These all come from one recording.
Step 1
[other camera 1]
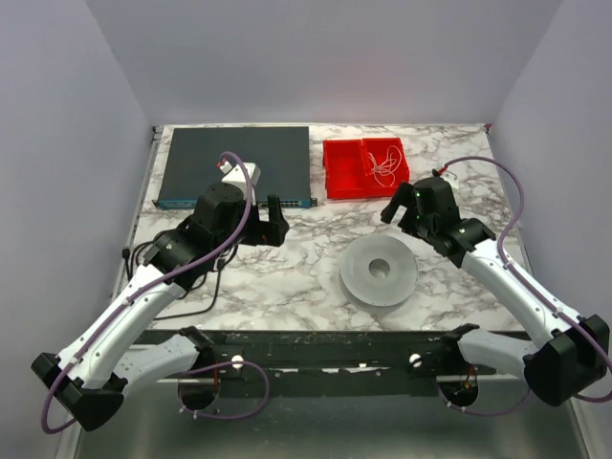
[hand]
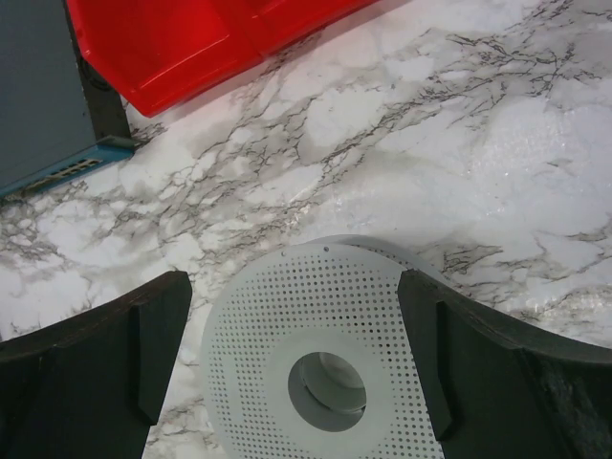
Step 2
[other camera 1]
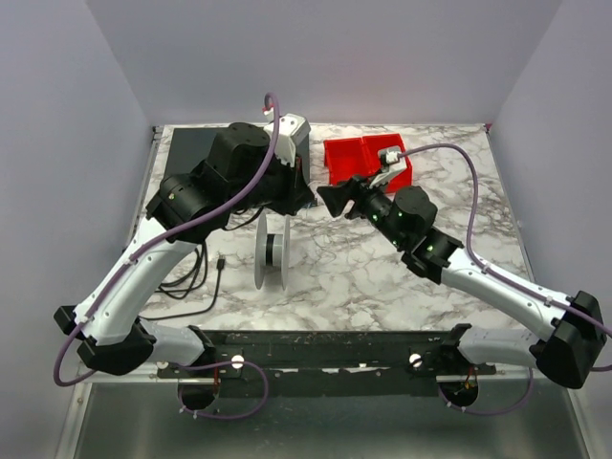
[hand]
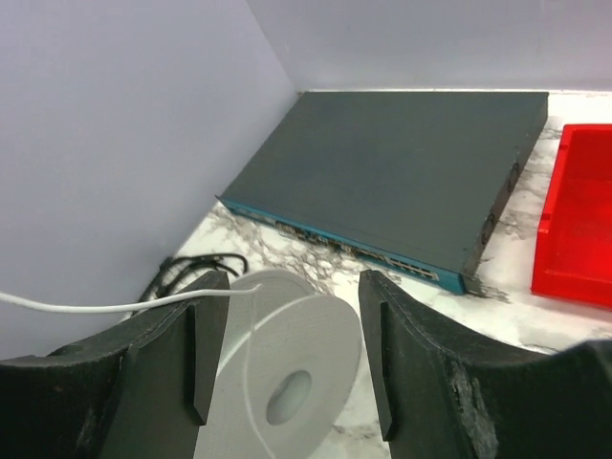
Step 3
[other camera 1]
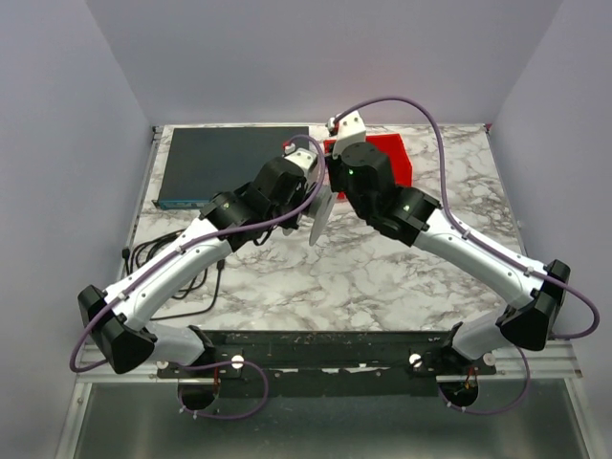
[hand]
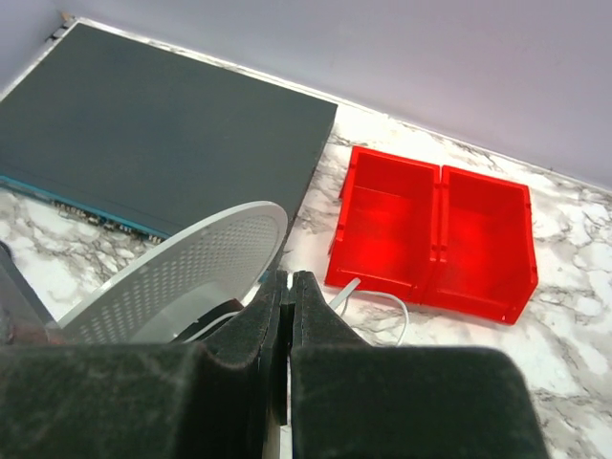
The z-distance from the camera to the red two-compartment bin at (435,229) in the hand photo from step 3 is 45.4 cm.
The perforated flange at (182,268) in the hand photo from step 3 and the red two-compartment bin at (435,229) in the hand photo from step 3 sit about 35.0 cm from each other.
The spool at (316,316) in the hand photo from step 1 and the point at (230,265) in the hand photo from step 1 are 12.8 cm apart.
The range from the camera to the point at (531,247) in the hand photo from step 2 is 41.9 cm.
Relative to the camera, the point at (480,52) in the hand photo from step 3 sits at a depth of 49.8 cm.
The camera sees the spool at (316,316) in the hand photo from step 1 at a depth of 24.4 cm.
